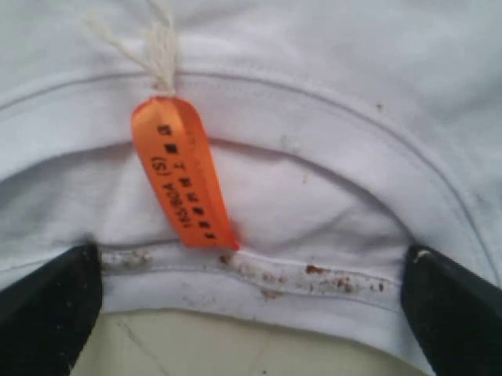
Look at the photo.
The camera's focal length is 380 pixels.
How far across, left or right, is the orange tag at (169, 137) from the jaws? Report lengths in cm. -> 2.1 centimetres to the left
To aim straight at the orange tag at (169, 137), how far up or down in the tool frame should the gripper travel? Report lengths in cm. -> 4.7 centimetres up
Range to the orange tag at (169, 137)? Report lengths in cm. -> 9.2 centimetres
